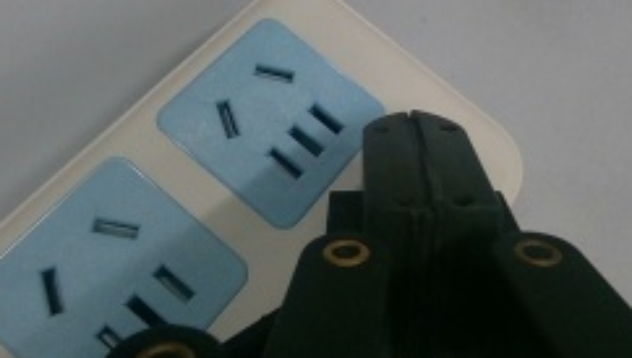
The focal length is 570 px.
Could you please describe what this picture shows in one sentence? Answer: A dark gripper is held over a pale power strip with blue socket panels, resting on a light grey surface.
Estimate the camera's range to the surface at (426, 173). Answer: Approx. 3.3 in
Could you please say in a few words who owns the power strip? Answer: Sorry, the photo can't tell.
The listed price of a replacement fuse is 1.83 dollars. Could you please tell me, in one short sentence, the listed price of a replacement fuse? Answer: The listed price is 1.83 dollars.
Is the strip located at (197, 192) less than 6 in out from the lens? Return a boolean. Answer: True
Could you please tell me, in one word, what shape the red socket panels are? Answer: Blue
